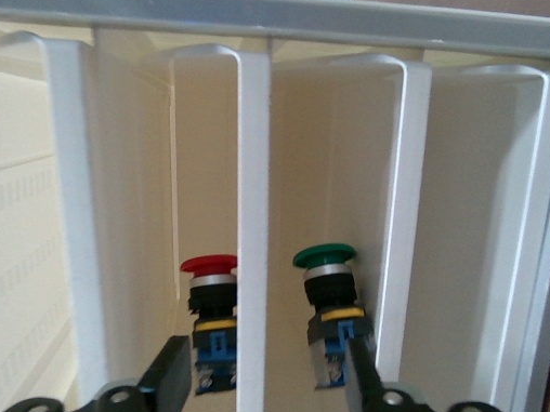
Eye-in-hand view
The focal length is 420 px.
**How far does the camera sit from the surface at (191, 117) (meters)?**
I'd estimate 0.453 m.

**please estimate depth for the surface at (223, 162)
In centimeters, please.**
Approximately 47.3 cm.

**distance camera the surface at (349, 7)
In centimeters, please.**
The camera is 15.0 cm from the surface at (349, 7).

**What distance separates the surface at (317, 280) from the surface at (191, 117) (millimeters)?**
I get 279 mm.

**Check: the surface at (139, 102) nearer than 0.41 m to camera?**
yes

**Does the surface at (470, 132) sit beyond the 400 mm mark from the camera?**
no

